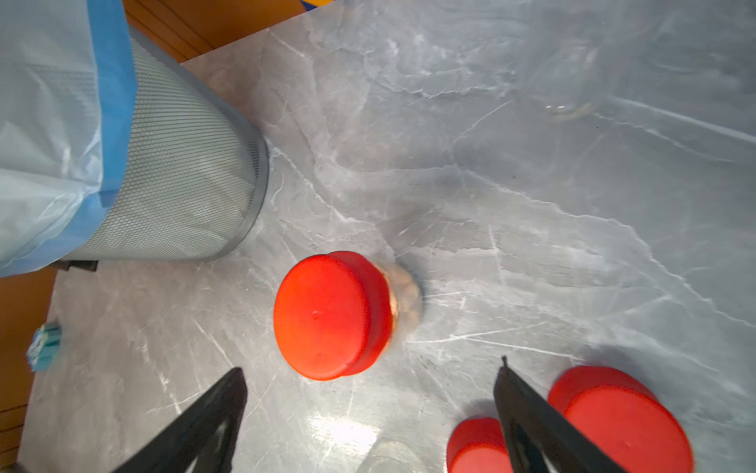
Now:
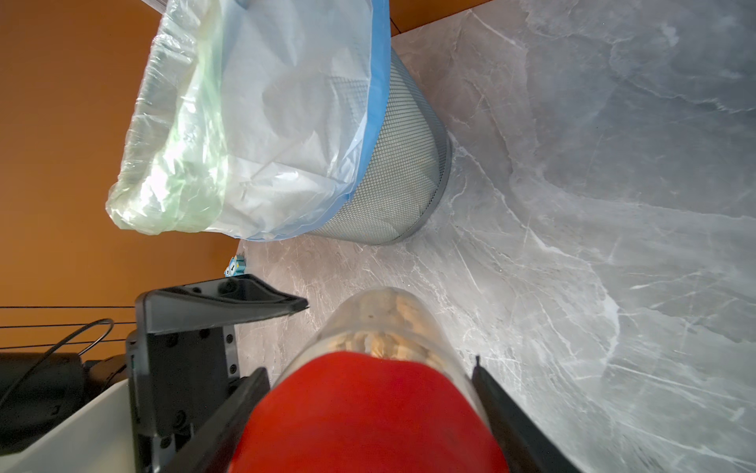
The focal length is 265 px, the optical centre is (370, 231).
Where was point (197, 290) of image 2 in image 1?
moved
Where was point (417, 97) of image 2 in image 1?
[203, 100]
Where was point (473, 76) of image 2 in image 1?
[277, 85]
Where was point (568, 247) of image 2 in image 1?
[359, 214]
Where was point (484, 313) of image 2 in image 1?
hidden
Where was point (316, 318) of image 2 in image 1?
[157, 361]
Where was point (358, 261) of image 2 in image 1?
[196, 282]
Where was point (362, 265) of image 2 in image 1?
[201, 285]
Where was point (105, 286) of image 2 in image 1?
out of view
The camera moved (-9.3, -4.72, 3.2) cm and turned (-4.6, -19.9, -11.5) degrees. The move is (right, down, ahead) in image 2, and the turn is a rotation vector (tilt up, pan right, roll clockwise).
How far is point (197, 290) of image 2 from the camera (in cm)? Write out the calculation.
Match in image 1: it moved, so can't triangulate
Depth ≈ 15.7 cm
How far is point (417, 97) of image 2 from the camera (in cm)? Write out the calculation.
Match in image 1: (203, 100)
Lens distortion: small, but non-square pixels can throw off triangulation
Depth ≈ 28.1 cm
